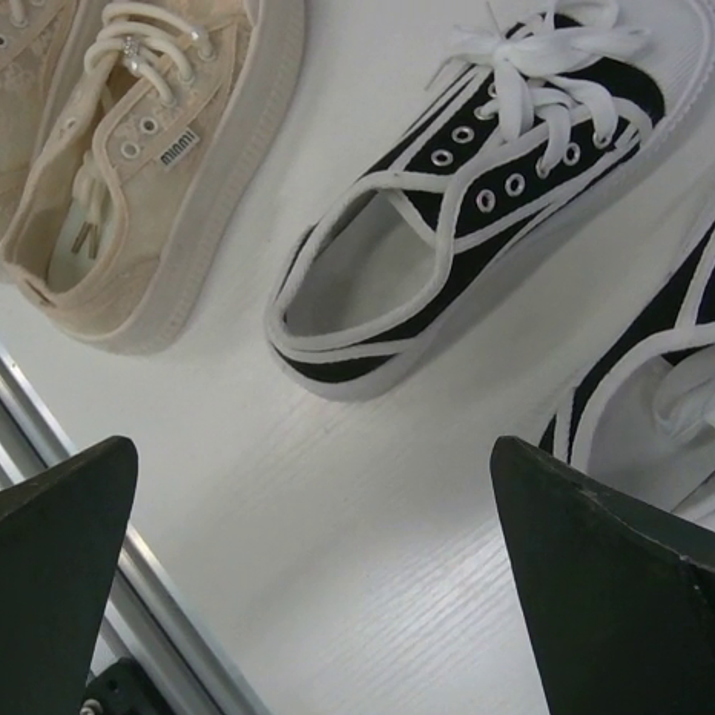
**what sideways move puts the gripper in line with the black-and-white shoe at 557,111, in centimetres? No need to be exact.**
Right 10 centimetres.

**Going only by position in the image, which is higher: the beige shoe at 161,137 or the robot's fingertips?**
The beige shoe at 161,137.

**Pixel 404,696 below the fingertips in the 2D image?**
Yes.

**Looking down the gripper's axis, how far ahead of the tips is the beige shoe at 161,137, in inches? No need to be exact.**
Approximately 7 inches.

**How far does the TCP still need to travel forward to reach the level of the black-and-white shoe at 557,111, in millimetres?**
Approximately 153 millimetres.

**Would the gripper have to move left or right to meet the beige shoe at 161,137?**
Left.

